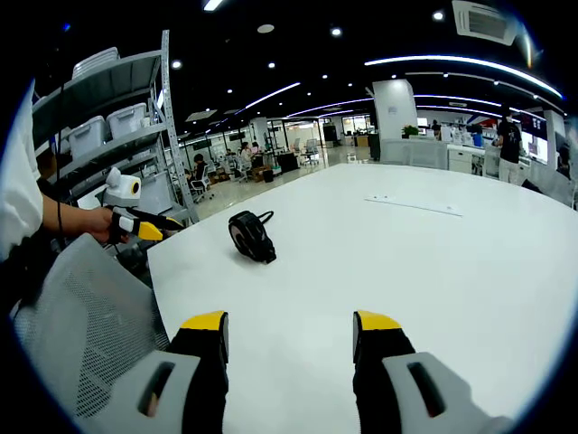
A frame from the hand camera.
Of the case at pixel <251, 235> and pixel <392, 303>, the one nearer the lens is pixel <392, 303>.
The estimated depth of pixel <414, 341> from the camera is 145 millimetres.
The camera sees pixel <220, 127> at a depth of 5163 millimetres.
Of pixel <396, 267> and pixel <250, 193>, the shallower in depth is pixel <396, 267>.
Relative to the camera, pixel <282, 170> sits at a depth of 4733 millimetres.
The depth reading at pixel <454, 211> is 364 millimetres.
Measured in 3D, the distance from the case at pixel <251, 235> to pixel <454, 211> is 499 millimetres.
